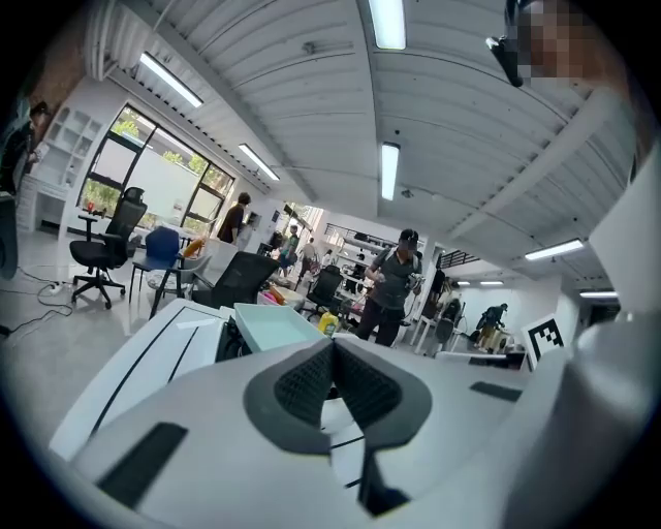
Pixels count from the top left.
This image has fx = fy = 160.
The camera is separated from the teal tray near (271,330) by 321 mm.
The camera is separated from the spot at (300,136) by 2090 mm.
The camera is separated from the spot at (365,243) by 3332 mm.
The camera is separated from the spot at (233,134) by 2268 mm.
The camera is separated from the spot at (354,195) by 3416 mm.
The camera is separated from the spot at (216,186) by 3340 mm.
